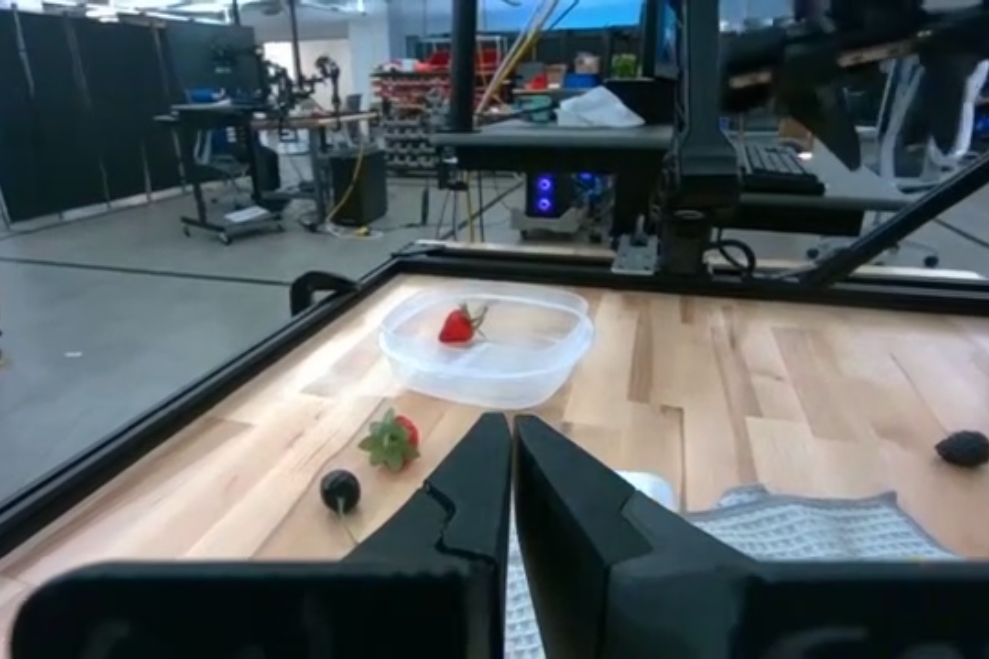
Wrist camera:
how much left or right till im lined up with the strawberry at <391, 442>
54 millimeters left
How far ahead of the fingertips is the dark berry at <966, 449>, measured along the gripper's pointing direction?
about 243 millimeters
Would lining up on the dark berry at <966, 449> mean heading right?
yes
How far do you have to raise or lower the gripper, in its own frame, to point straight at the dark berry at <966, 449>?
148 millimeters down
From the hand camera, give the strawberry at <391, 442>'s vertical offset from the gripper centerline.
147 millimeters down
